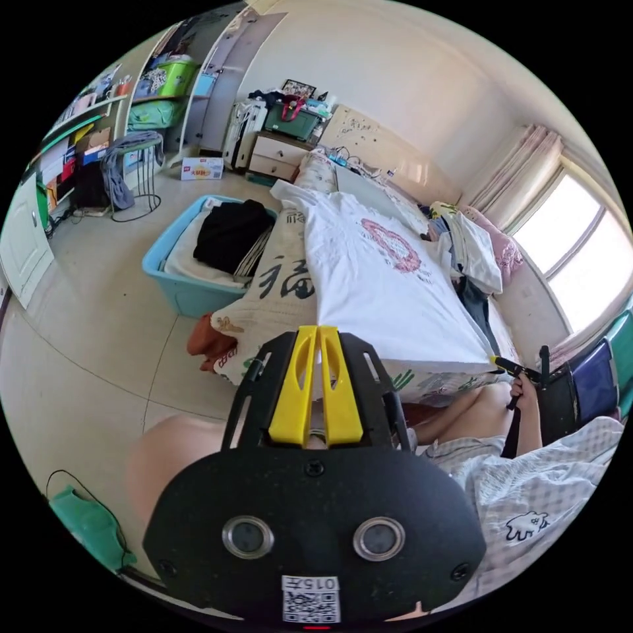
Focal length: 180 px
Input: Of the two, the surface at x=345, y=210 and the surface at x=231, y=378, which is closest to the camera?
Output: surface at x=231, y=378
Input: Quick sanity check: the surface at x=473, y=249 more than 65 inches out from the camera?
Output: nope
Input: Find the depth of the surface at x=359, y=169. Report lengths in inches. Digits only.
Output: 56.7
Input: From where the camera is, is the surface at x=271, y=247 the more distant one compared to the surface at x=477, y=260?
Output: nope
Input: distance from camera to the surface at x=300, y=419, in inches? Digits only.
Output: 2.6
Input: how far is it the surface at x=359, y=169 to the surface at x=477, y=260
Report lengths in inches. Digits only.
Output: 59.0
